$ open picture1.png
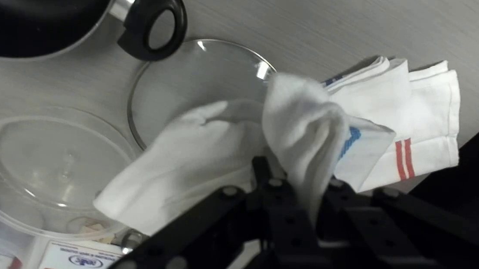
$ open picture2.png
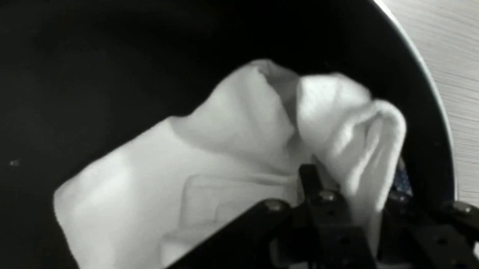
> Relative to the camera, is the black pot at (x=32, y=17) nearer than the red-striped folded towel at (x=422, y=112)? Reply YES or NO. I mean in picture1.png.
YES
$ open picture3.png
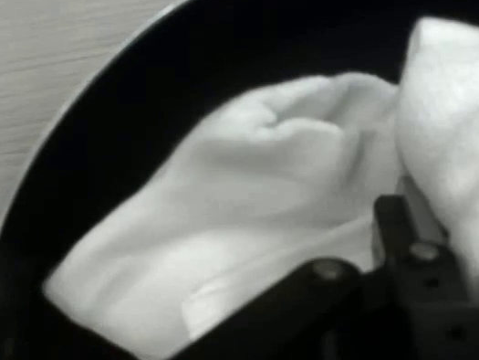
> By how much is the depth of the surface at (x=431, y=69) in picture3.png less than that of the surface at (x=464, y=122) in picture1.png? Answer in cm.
38.4 cm
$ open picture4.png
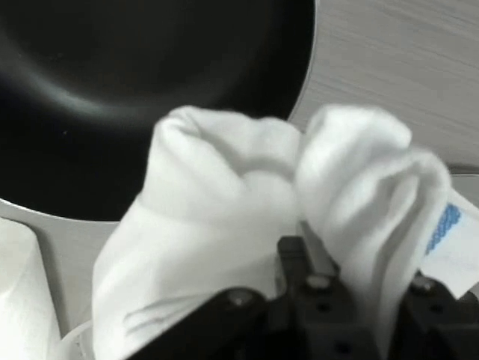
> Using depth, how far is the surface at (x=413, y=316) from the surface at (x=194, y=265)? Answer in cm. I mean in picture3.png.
9.3 cm
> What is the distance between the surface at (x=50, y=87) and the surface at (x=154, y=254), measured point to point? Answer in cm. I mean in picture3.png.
11.8 cm
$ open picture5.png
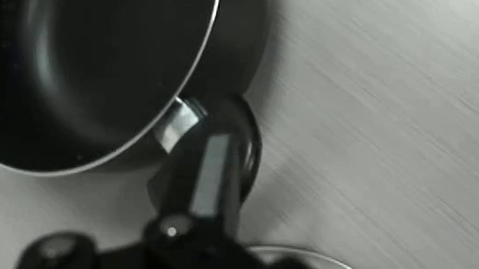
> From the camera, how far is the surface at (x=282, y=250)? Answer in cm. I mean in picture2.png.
11.7 cm
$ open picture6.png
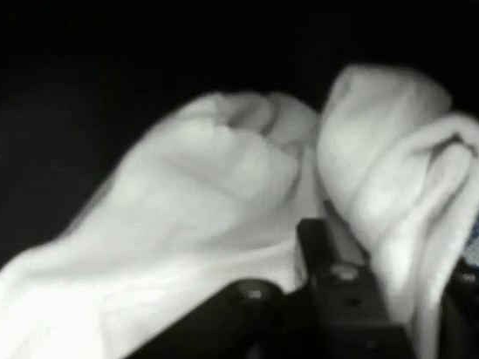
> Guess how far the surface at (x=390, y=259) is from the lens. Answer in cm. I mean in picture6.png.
13.8 cm
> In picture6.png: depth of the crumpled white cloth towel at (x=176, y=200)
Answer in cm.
17.1 cm
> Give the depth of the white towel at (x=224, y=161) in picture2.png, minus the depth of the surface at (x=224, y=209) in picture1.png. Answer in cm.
7.7 cm
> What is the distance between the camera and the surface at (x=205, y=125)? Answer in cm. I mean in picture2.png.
19.1 cm
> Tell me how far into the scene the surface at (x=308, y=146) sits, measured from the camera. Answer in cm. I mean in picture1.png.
14.1 cm
